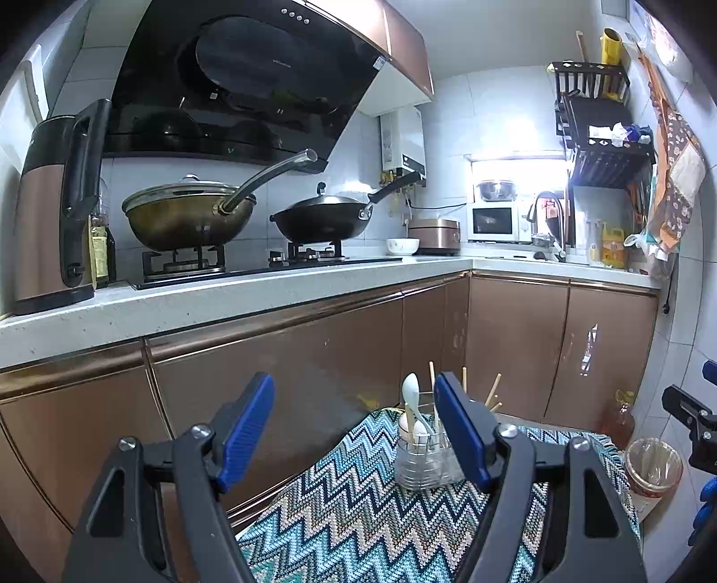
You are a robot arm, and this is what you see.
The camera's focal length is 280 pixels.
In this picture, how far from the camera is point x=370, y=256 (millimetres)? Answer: Approx. 1468 mm
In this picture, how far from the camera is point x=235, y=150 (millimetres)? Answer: Approx. 764 mm
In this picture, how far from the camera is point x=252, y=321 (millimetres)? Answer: Approx. 360 mm
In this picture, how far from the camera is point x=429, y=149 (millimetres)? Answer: Approx. 1646 mm
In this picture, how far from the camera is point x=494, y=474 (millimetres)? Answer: Approx. 63 mm
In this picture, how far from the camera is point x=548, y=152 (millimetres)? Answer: Approx. 1173 mm
